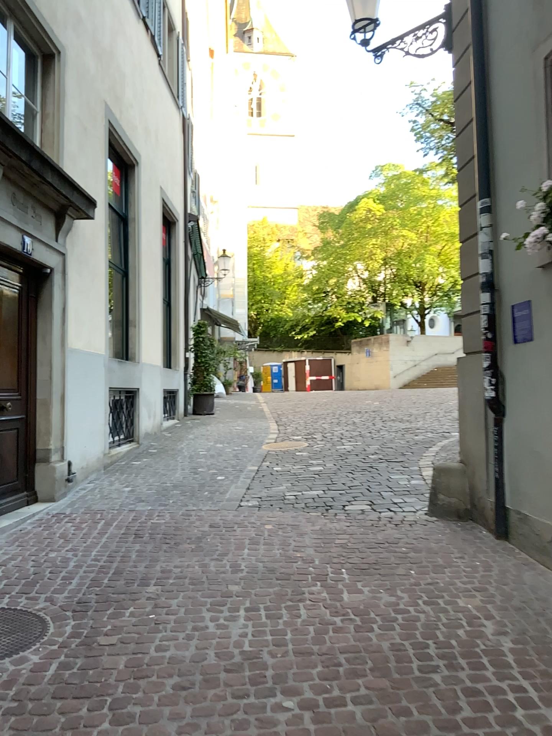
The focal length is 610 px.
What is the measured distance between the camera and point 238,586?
3762 millimetres

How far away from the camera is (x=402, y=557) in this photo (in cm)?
421

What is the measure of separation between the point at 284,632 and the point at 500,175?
3456 millimetres

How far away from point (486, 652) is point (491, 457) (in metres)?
2.10

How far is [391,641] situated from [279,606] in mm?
703

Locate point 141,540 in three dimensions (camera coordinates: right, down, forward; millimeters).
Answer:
(-1027, 1384, 4684)

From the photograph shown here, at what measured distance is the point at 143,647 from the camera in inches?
119

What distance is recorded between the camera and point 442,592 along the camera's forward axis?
3596 millimetres

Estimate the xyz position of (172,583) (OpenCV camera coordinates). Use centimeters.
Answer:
(-64, 140, 384)

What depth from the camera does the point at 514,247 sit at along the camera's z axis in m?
4.40

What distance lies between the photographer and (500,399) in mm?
4676

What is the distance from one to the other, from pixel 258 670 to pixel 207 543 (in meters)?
1.88

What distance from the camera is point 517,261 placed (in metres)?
4.37

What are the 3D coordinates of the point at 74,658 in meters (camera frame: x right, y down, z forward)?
(-0.96, 1.43, 2.94)

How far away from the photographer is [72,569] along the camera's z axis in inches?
162

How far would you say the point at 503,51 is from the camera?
4.29m
